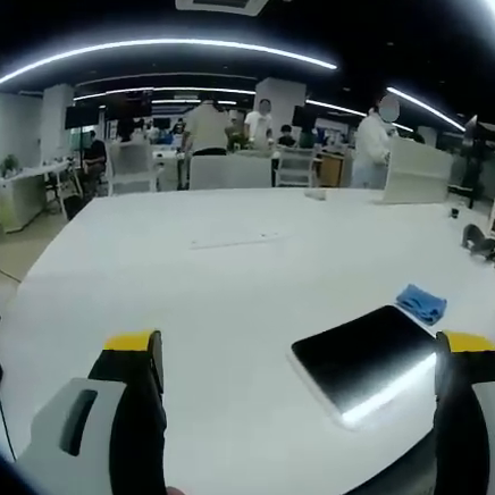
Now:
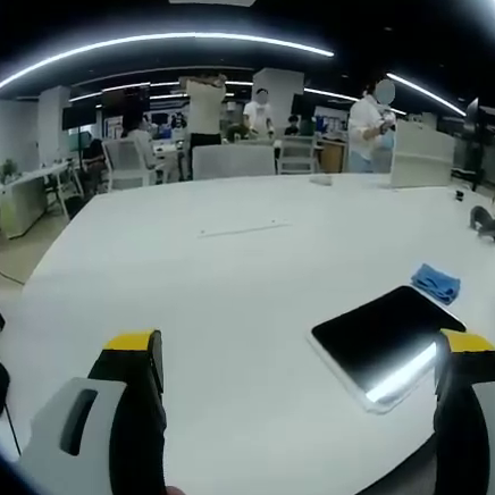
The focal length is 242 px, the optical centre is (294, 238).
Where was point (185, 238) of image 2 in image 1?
[177, 249]
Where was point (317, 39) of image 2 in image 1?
[320, 51]
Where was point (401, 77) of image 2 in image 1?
[402, 92]
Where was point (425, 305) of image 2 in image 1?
[408, 326]
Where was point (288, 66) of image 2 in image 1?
[291, 77]
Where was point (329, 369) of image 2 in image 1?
[307, 385]
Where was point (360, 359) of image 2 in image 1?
[338, 377]
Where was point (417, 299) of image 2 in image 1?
[400, 319]
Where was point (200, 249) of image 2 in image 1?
[191, 260]
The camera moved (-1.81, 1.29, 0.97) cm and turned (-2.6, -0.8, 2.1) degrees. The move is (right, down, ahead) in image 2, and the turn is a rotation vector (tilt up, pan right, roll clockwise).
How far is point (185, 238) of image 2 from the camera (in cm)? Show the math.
Match in image 1: (177, 249)
Lens distortion: too large to triangulate
Estimated depth ≈ 61.7 cm
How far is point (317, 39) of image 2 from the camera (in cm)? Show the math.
Match in image 1: (320, 51)
Lens distortion: too large to triangulate
Estimated depth ≈ 298.7 cm
